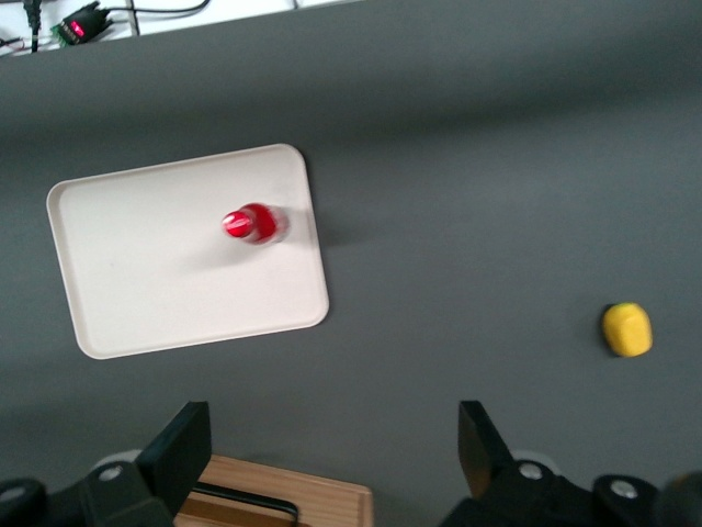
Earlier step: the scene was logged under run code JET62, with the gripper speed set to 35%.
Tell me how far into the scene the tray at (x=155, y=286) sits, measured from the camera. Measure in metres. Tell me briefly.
Approximately 0.620 meters.
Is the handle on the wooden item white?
No, the handle on the wooden item is black.
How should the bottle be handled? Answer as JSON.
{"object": "bottle", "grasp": "around the sides", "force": "gentle", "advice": "keep it upright and lift it straight up"}
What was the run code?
JET62
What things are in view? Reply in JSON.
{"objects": ["tray", "bottle with red cap", "yellow object", "wooden box or drawer with black handle", "black gripper parts", "cables"]}
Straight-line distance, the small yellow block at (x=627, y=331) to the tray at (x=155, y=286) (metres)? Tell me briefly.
It comes to 0.681 meters.
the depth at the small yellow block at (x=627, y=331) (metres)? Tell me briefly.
Looks like 0.588 meters.
